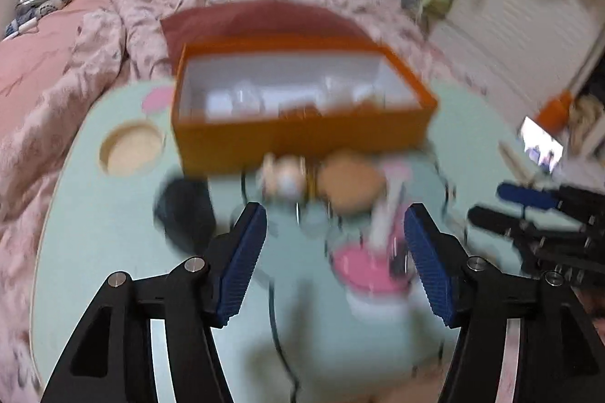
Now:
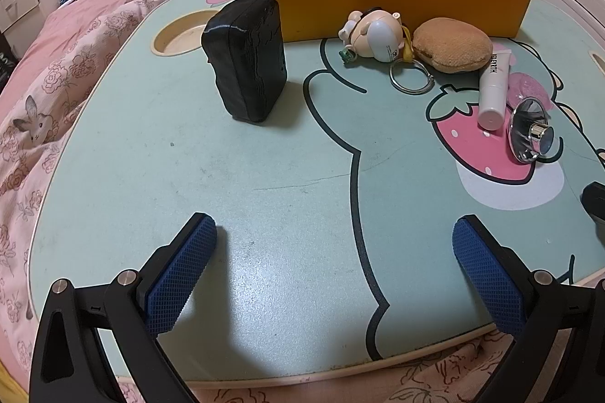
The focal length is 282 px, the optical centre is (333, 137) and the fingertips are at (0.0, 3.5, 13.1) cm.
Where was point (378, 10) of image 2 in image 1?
[288, 157]
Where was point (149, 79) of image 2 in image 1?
[99, 204]
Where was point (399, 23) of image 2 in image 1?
[304, 176]
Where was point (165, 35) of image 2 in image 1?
[108, 144]
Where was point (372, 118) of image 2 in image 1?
[282, 248]
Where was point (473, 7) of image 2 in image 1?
[375, 137]
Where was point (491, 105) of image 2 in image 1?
[376, 243]
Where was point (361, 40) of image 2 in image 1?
[274, 191]
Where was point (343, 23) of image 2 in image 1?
[259, 163]
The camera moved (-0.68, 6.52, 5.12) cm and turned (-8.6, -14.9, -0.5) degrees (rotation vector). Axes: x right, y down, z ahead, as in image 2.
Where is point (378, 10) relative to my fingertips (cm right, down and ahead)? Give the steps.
Match in image 1: (288, 157)
Lens distortion: too large to triangulate
Depth by eye ≈ 16.2 cm
Right of the camera ≈ 2.8 cm
Down from the camera ≈ -7.9 cm
From the fingertips = (right, down, depth) - fingertips = (2.8, -7.9, 16.2) - (0.0, 3.5, 13.1) = (2.8, -11.4, 3.1) cm
If I closed now, would that point be between the fingertips? no
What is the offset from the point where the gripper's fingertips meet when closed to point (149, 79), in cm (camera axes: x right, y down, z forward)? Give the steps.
Match in image 1: (99, 204)
Lens distortion: too large to triangulate
Depth by eye ≈ 17.6 cm
Right of the camera ≈ -13.8 cm
Down from the camera ≈ -4.3 cm
From the fingertips = (right, down, depth) - fingertips = (-13.8, -4.3, 17.6) - (0.0, 3.5, 13.1) = (-13.8, -7.8, 4.5) cm
If I closed now, would that point be between the fingertips? no
